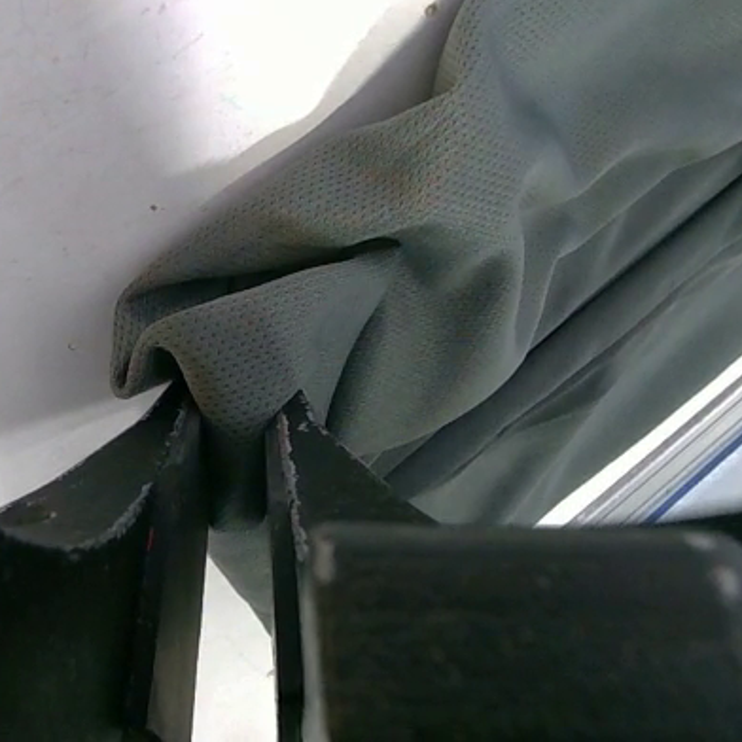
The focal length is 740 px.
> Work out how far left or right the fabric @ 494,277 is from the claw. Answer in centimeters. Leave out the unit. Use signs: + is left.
-5.2
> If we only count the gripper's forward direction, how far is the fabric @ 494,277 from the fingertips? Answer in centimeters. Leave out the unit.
2.1
